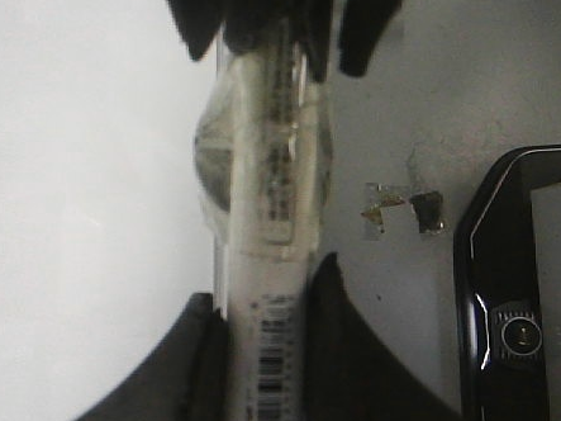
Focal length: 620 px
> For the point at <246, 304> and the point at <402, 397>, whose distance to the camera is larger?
The point at <246, 304>.
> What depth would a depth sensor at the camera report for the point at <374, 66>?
1.086 m.
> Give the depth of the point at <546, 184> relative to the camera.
0.873 m.
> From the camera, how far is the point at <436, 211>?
1.022 m.
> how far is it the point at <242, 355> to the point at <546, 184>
0.854 m.
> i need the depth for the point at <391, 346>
1.010 m.
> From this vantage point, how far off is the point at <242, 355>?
0.108 m.
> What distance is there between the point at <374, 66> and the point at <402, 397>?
1.049 m.
